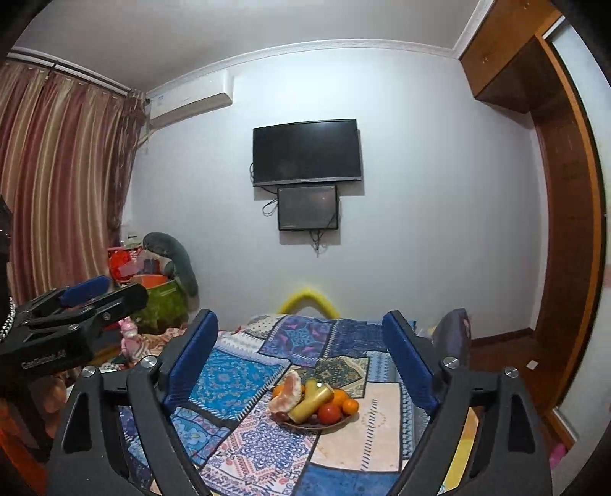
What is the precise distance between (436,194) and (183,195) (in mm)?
1939

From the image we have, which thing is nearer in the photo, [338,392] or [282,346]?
[338,392]

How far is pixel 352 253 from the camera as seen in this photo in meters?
1.556

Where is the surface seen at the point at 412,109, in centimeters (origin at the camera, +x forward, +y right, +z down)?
(134.7, 83.9, -105.1)

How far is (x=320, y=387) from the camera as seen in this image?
1.470ft

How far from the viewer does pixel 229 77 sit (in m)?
1.496

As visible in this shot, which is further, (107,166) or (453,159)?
(107,166)

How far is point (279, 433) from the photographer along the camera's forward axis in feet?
1.273

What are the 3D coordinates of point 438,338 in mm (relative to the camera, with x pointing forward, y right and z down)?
(1342, 971, 592)

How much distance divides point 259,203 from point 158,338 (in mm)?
1110

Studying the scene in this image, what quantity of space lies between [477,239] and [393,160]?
2.790 ft

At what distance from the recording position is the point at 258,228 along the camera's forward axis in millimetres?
1663

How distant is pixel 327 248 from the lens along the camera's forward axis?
1587mm

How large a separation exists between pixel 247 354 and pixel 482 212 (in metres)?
1.757

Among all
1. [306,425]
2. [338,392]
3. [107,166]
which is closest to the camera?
[306,425]

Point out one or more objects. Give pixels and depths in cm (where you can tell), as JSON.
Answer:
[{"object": "plate", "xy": [340, 423], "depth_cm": 39.0}, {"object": "striped curtains", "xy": [57, 183]}]

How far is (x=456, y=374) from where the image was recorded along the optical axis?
2.78 inches

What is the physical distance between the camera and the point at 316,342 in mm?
792
